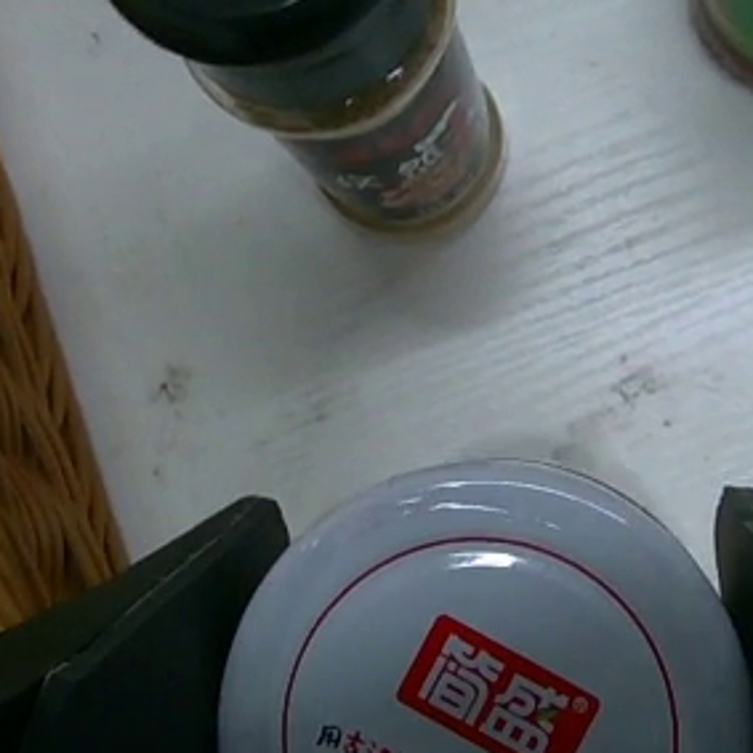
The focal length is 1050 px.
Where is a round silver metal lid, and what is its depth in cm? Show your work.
Location: (485, 743)
Edge pixels: (219, 737), (749, 737)
Size in pixels = 749 - 219 = 530 px
Real size ≈ 5.4 cm
Distance = focal length * real size / size in pixels = 1050 * 5.4 / 530 = 10.7 cm
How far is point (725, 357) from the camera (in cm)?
21.4
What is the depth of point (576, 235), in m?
0.219
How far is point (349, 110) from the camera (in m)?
0.146
